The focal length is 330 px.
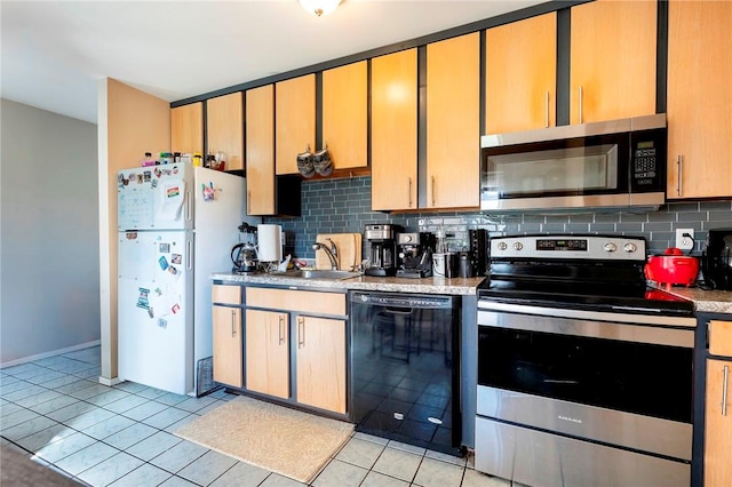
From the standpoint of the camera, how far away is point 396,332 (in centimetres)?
188

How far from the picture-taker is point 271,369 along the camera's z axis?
2307mm

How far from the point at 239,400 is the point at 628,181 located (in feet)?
9.17

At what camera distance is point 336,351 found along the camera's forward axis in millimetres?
2070

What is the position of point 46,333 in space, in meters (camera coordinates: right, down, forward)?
(-3.23, 0.91, 3.37)

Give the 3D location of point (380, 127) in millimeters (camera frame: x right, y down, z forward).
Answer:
(99, -807, 2314)

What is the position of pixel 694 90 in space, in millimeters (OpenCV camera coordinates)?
(1608, -747, 1629)

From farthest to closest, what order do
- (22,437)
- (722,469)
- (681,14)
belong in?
(22,437) > (681,14) > (722,469)

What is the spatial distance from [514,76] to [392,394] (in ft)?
6.51

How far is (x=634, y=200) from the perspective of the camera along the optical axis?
1.68 metres

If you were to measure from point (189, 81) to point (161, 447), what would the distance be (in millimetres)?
2698

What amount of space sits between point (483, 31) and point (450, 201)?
1.05m

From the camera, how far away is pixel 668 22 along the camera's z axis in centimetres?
166

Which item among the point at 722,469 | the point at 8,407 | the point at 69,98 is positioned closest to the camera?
the point at 722,469

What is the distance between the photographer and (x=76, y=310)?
11.8 feet

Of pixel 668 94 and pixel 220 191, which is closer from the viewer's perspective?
pixel 668 94

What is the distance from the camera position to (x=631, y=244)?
1.86 m

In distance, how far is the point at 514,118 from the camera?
1955 mm

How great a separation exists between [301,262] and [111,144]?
183 cm

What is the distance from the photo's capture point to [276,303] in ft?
7.46

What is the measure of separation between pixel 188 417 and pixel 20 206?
277 cm

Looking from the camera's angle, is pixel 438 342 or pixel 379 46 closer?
pixel 438 342
